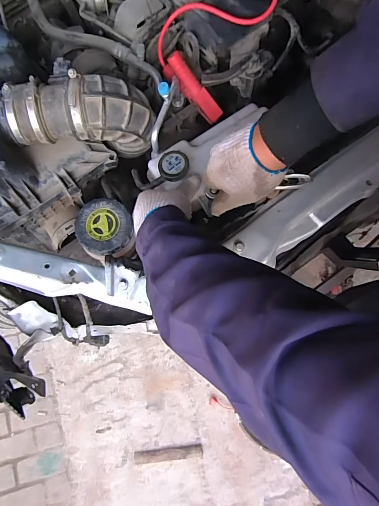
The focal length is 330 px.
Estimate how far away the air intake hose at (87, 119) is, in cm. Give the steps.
Endpoints: (0, 99), (155, 118)
True size ≈ 25.1 cm
Size in pixels = √((155 - 0)² + (118 - 99)²) = 156 px
Depth = focal length × true size / size in pixels = 330 × 25.1 / 156 = 53.1 cm
